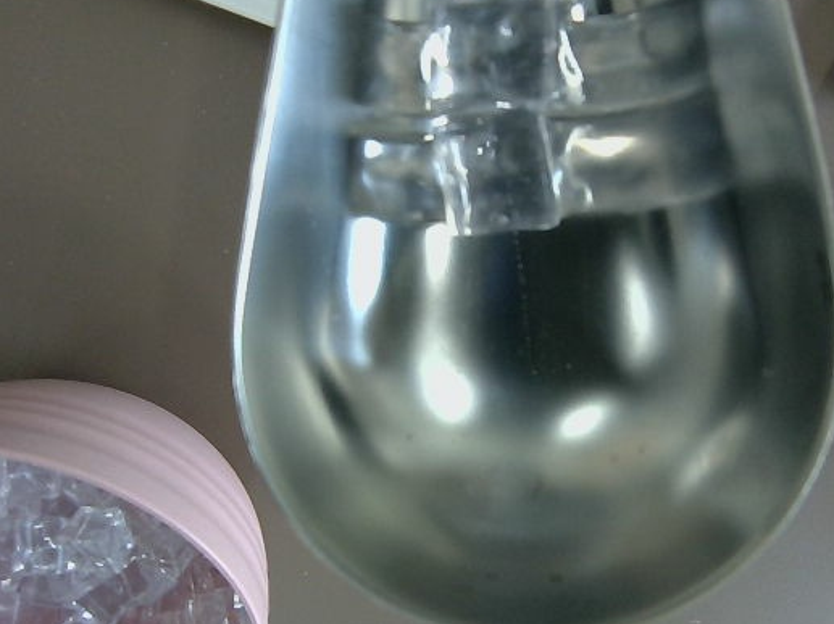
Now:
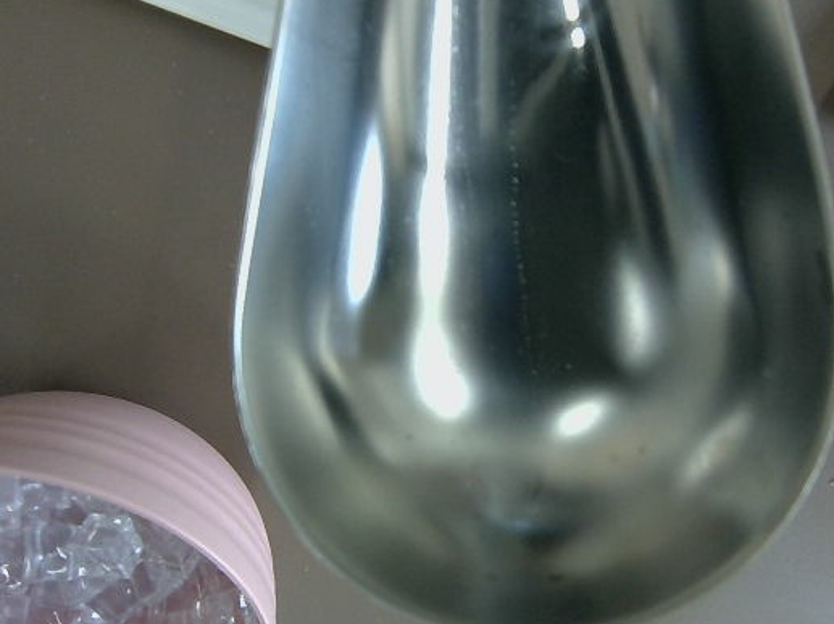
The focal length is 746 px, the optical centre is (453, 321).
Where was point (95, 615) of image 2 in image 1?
[87, 614]
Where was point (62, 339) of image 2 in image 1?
[57, 329]
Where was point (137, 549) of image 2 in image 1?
[129, 544]
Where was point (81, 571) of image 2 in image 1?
[70, 566]
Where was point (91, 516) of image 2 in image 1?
[82, 509]
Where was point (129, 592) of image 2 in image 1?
[121, 590]
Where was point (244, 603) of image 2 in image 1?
[238, 603]
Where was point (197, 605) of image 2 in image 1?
[190, 605]
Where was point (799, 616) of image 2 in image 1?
out of view
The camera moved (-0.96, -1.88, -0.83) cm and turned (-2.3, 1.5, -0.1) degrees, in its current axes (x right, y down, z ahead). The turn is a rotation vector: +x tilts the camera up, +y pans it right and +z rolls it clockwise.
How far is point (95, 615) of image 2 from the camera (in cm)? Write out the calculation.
In image 1: (87, 614)
Lens distortion: small
Without the rotation = (87, 614) rotated by (2.3, -1.5, 0.1) degrees = (68, 583)
Disparity in y = 583 - 615 = -32 px
Pixels from centre = 583 - 321 = 262 px
Depth = (focal length * move down - pixels from centre * move ahead) / disparity = (746 * (-1.88) - 262 * (-0.83)) / (-32) = (-1402.48 - (-217.46)) / (-32) = -1185.02 / (-32) = 37.0 cm
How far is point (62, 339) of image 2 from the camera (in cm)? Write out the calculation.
In image 1: (57, 329)
Lens distortion: small
Without the rotation = (57, 329) rotated by (2.3, -1.5, 0.1) degrees = (31, 298)
Disparity in y = 298 - 339 = -41 px
Pixels from centre = 298 - 321 = -23 px
Depth = (focal length * move down - pixels from centre * move ahead) / disparity = (746 * (-1.88) - (-23) * (-0.83)) / (-41) = (-1402.48 - 19.09) / (-41) = -1421.57 / (-41) = 34.7 cm
